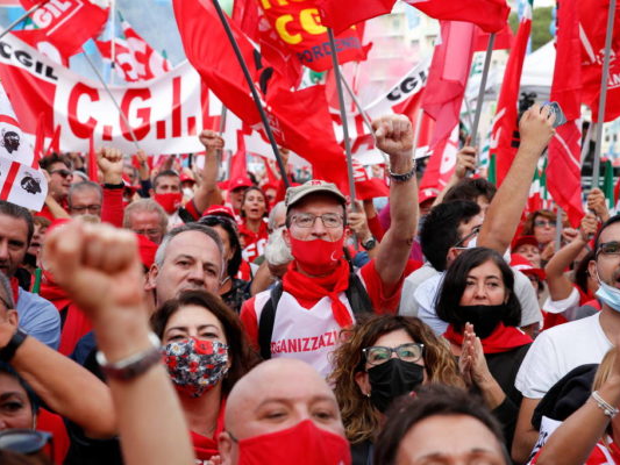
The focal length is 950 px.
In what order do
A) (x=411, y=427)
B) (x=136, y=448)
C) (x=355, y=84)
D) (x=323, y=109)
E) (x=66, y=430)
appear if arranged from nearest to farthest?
(x=136, y=448), (x=411, y=427), (x=66, y=430), (x=323, y=109), (x=355, y=84)

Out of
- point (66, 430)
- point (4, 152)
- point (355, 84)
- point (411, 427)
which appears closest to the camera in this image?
point (411, 427)

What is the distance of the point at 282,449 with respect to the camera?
7.89ft

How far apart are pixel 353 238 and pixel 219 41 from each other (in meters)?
1.61

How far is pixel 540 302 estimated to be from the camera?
6.13 metres

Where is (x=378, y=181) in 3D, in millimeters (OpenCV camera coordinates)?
(456, -336, 6340)

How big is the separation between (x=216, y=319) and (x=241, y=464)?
1107mm

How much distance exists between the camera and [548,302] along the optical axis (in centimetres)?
554

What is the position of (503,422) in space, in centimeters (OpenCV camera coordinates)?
(72, 71, 358)

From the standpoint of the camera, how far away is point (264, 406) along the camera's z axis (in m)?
2.52

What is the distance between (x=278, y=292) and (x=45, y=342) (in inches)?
38.5

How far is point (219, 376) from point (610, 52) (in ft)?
14.3

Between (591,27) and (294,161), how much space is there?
3.01 m

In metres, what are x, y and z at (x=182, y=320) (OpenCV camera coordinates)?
(-0.46, 0.32, 3.46)

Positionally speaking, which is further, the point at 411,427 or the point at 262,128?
the point at 262,128

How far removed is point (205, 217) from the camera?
5.35 meters

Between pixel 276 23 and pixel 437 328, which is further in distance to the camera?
pixel 276 23

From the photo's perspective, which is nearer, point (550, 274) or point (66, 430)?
point (66, 430)

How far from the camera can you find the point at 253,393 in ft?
8.40

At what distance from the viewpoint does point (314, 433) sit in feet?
7.92

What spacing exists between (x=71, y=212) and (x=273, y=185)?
3.83 m

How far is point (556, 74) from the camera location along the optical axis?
6.48m

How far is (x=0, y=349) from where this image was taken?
2502 mm
